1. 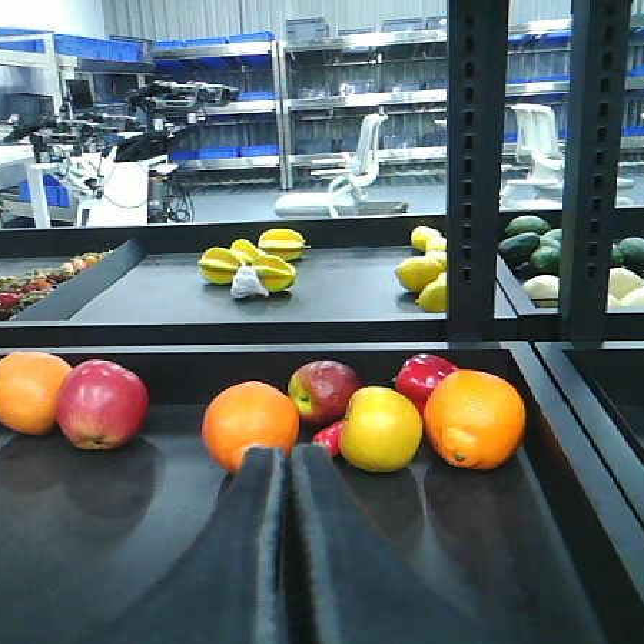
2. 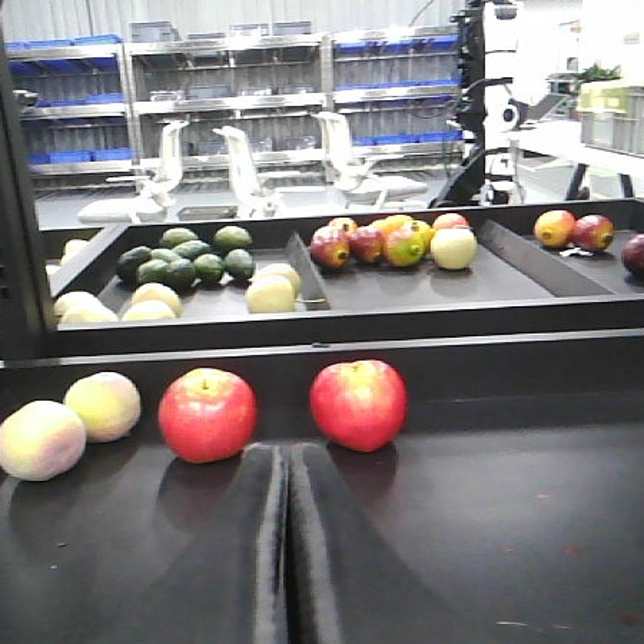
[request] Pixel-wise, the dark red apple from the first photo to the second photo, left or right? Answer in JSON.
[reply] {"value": "right"}
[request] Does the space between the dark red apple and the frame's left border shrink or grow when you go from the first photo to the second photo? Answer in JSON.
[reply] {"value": "grow"}
